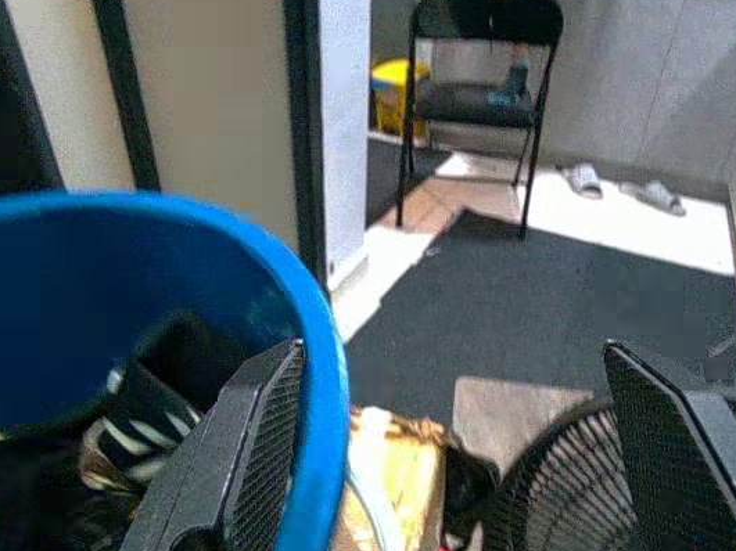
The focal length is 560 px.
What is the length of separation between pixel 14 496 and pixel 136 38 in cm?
73.3

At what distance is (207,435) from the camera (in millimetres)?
81

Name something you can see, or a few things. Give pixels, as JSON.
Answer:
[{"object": "black chair", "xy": [474, 64]}, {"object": "dark mat", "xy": [534, 303]}]

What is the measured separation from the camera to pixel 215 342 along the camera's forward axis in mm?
272

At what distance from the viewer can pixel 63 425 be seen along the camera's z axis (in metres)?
0.317

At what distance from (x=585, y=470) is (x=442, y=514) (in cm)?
15.1

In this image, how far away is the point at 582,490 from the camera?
409 mm

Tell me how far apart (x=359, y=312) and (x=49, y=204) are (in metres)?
0.955

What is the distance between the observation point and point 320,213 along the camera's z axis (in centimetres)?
109.4

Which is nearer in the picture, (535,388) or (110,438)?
(110,438)

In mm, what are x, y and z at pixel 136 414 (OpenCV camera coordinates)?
(-104, 63, 256)

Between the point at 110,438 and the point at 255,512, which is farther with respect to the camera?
the point at 110,438

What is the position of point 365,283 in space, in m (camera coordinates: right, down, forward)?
(-0.003, 0.018, 1.340)

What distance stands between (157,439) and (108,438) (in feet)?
0.080

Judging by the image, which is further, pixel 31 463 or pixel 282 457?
pixel 31 463

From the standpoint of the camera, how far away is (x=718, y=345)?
1.163 meters

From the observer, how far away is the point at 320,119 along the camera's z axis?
1013mm

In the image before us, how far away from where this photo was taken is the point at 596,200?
1693mm
